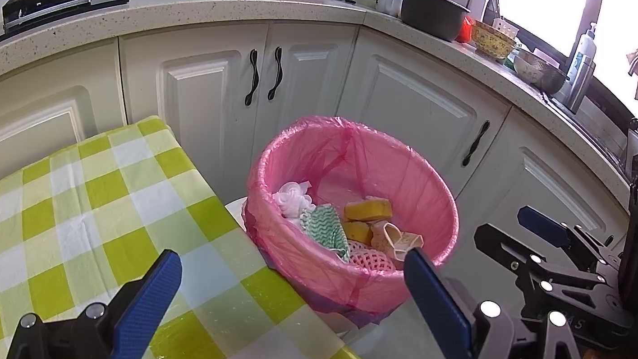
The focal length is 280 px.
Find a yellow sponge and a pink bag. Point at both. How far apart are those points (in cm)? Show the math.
Yellow sponge: pixel (373, 209), depth ≈ 37.9 cm
Pink bag: pixel (347, 160), depth ≈ 40.5 cm
Difference in the image plane ≈ 7.6 cm
Depth difference = 40.5 − 37.9 = 2.6 cm
Distance = √(difference in the image plane² + depth difference²) = √(7.6² + 2.6²) = 8.0 cm
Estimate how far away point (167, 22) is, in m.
0.34
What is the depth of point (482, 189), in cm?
56.3
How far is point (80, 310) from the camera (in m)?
0.19
